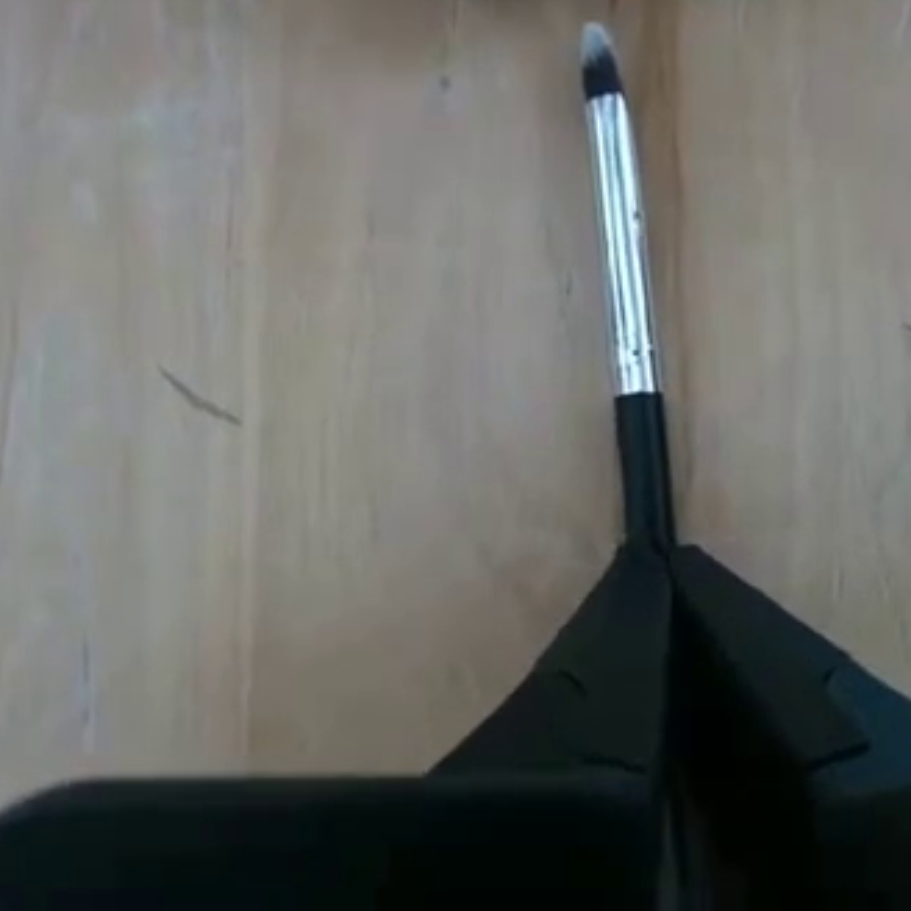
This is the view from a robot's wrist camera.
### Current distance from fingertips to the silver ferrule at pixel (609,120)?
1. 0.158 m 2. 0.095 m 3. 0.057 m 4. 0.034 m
3. 0.057 m

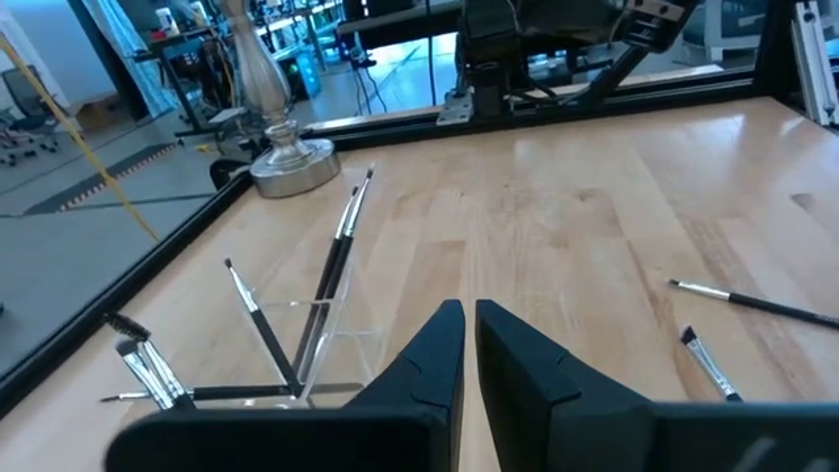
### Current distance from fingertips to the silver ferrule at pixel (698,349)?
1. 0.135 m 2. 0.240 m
2. 0.240 m

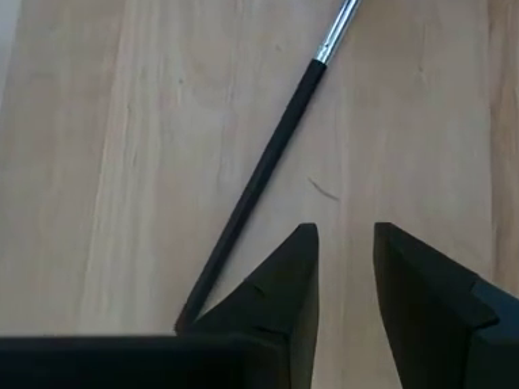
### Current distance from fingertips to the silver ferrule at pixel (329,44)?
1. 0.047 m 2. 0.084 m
2. 0.084 m

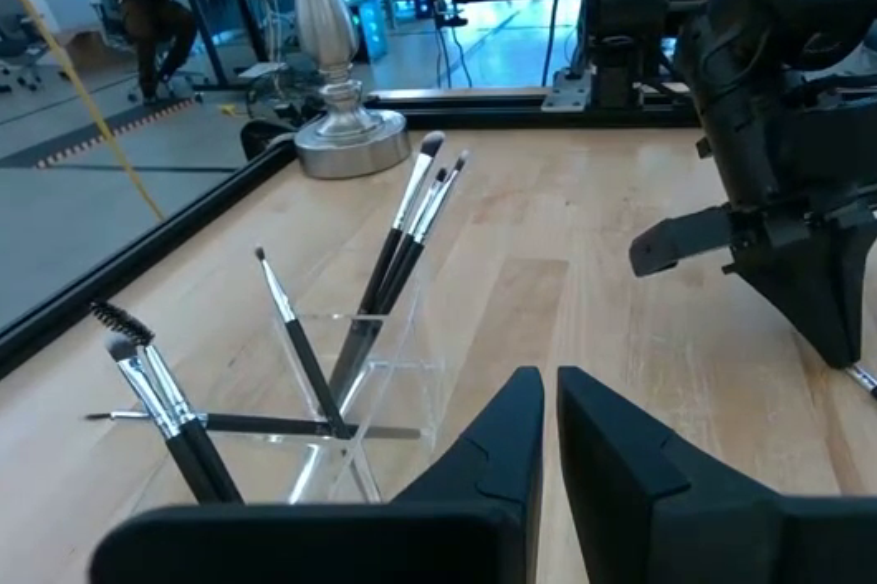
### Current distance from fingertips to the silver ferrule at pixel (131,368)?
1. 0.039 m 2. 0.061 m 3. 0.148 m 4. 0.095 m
3. 0.148 m

